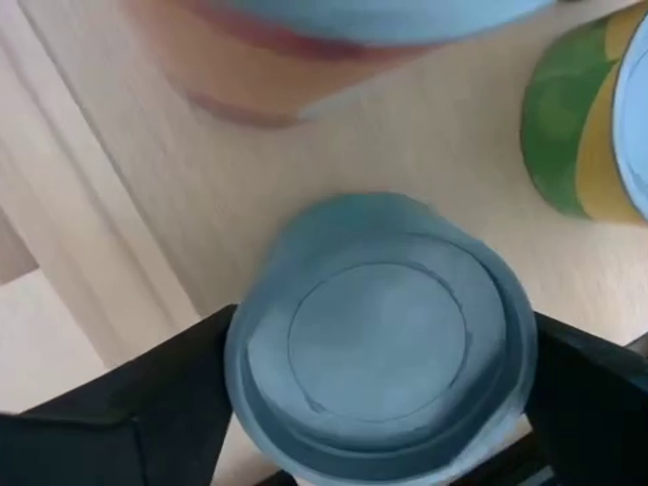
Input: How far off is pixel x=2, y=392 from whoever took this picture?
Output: Roughly 16.4cm.
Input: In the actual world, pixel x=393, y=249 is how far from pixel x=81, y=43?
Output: My estimate is 13.6cm.
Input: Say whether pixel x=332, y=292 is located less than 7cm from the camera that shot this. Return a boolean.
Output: False
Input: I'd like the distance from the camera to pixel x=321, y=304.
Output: About 9.1cm from the camera.
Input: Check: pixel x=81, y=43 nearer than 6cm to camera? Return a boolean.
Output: False
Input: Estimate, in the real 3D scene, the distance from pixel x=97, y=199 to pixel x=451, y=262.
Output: I'd say 13.2cm.
